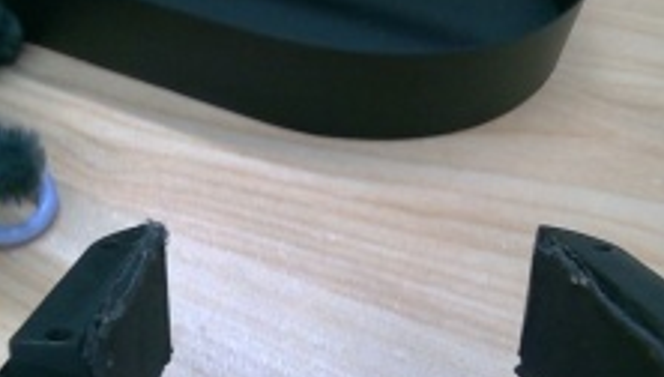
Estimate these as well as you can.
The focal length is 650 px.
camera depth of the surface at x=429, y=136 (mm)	194
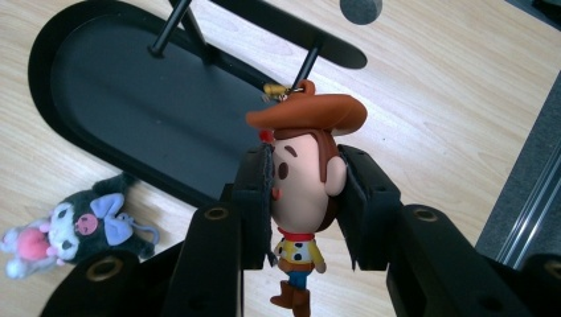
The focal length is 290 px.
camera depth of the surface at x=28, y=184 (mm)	311
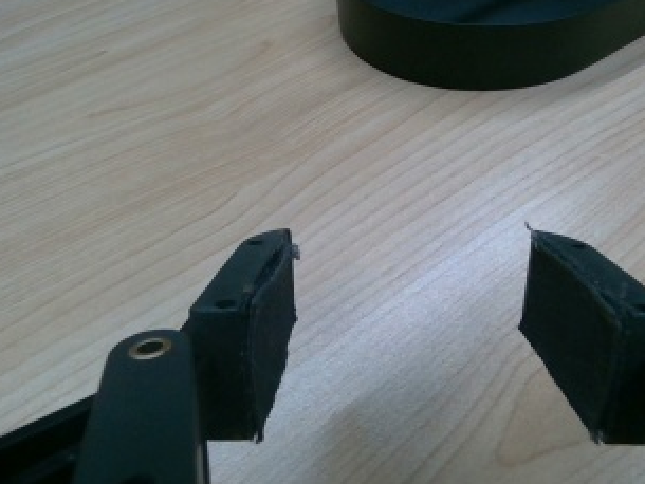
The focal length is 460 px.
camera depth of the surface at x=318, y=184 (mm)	181
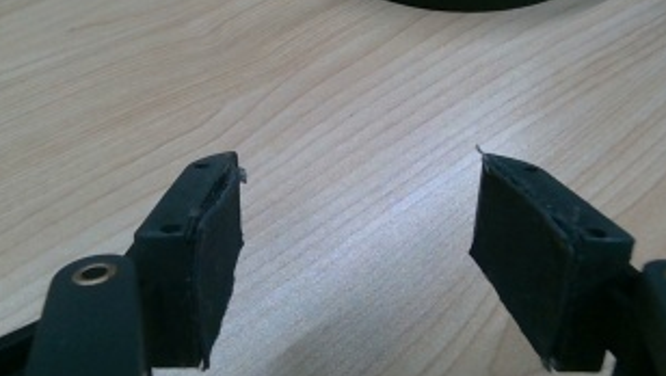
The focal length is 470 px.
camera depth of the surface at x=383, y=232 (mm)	148
